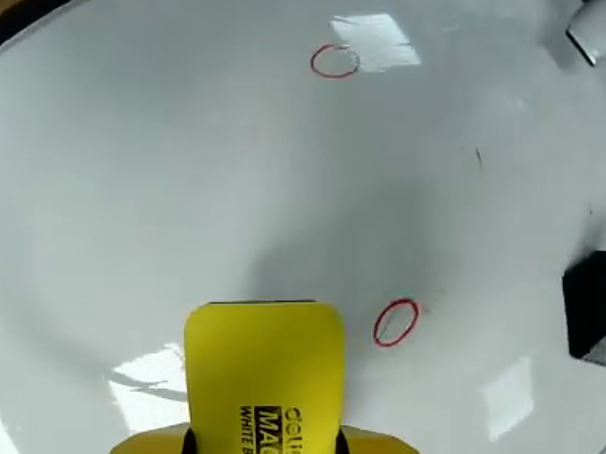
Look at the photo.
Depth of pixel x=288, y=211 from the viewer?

17.8 centimeters

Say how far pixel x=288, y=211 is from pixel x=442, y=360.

12.5 centimeters

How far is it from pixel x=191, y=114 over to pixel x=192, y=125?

0.8 centimeters

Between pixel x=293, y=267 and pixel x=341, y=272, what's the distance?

2.6 centimeters

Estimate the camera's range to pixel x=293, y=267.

17.4 centimeters

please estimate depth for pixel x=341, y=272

17.7 centimeters

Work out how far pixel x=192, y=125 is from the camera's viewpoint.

17.8 centimeters

